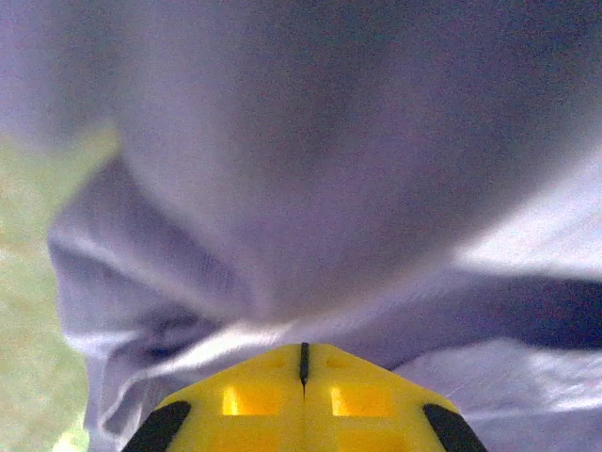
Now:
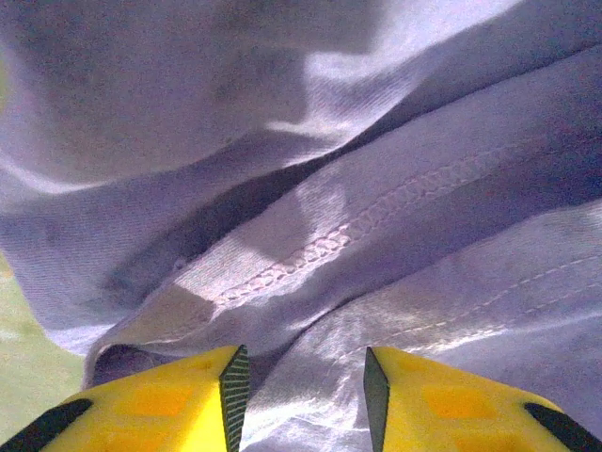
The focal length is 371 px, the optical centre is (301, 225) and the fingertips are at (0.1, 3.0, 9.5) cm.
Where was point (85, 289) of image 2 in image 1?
[123, 314]
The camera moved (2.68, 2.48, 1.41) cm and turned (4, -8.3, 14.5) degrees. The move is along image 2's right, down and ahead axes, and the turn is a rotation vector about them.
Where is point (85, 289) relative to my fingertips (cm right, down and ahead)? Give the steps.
Same point in image 1: (123, 314)
Lens distortion: small
Corrected for the turn = (123, 314) rotated by (-4, 8.3, -14.5) degrees = (211, 371)
Parallax in x = 211 − 85 = 126 px
Pixels from centre = 211 − 301 = -90 px
Depth = (focal length × move right − pixels from centre × move ahead) ÷ parallax = (371 × 2.68 − (-90) × 1.41) ÷ 126 = (994.28 − (-126.9)) ÷ 126 = 1121.18 ÷ 126 = 8.9 cm
Right of the camera = (x − centre x) × depth ÷ focal length = (85 − 301) × 8.9 ÷ 371 = -5.2 cm
Down from the camera = (y − centre y) × depth ÷ focal length = (289 − 225) × 8.9 ÷ 371 = 1.5 cm
Offset = (right, down, depth) − fingertips = (-5.2, 1.5, 8.9) − (0.1, 3.0, 9.5) = (-5.3, -1.5, -0.6) cm
Would closing now pinch that exact spot? no
